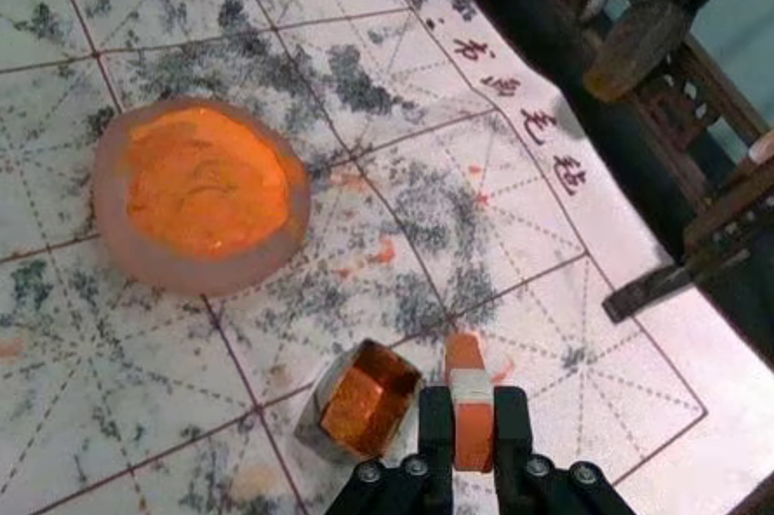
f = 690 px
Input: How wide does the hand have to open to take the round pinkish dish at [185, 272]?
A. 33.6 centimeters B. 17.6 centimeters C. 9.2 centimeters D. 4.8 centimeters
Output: C. 9.2 centimeters
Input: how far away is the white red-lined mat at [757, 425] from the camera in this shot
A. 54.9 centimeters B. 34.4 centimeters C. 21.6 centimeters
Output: B. 34.4 centimeters
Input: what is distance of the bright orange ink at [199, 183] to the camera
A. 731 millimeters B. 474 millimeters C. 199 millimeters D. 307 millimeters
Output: D. 307 millimeters
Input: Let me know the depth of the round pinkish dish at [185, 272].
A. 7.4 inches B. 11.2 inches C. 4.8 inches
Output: B. 11.2 inches
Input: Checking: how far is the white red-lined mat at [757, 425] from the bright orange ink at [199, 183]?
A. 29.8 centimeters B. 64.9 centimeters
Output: A. 29.8 centimeters
